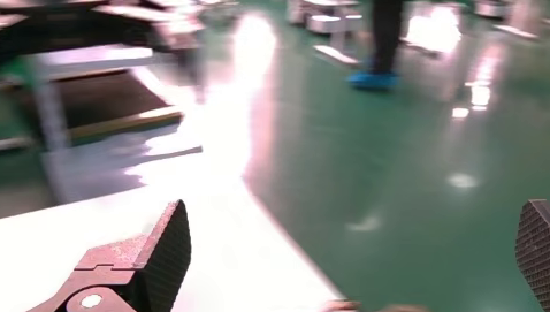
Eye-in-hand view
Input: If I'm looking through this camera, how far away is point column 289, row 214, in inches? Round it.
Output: ~85in.
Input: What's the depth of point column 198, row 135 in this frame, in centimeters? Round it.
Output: ~185cm.
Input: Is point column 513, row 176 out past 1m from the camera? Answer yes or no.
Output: Yes.
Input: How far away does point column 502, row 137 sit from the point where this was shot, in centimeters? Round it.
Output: ~272cm.
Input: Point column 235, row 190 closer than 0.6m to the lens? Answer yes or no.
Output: No.
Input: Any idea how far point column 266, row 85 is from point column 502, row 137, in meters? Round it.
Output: ~1.52m.
